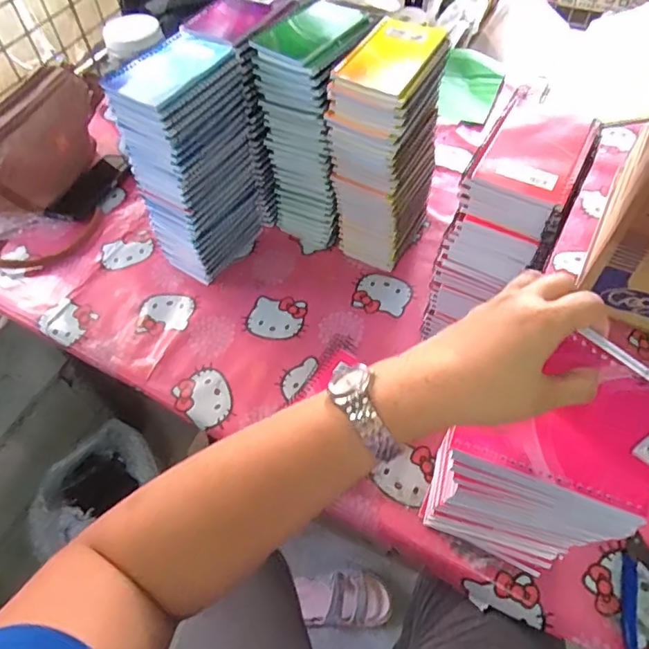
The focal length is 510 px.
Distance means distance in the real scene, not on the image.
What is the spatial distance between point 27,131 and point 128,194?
0.167m

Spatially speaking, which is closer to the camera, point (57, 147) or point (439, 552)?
point (439, 552)

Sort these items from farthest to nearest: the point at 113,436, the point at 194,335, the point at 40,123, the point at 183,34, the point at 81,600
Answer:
the point at 113,436 → the point at 40,123 → the point at 194,335 → the point at 183,34 → the point at 81,600

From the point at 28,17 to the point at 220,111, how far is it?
55.0 centimetres

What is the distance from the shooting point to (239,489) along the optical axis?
0.293 m

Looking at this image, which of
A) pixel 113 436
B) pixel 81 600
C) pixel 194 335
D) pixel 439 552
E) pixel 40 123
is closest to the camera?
pixel 81 600

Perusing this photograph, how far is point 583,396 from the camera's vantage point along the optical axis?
0.304 m

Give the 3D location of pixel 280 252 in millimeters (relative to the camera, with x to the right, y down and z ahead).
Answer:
(-68, -110, 791)

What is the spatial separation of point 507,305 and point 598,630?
39.8 centimetres

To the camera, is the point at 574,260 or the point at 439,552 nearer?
the point at 439,552

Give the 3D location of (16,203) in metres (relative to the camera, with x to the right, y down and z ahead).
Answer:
(-0.504, -0.198, 0.843)

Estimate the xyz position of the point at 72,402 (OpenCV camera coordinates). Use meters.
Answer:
(-0.574, 0.178, 1.175)

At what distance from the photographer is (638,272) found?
0.615 meters

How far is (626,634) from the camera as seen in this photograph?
0.491m

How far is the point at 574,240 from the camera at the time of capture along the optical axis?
783mm

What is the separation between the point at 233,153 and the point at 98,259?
287 mm

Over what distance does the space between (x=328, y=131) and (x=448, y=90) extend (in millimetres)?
505

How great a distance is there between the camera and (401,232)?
729 mm

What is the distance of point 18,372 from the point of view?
1046mm

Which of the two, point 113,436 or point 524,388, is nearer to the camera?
point 524,388

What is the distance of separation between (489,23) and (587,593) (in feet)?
5.197

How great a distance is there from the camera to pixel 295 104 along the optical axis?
0.619 metres

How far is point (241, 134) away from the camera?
669 mm
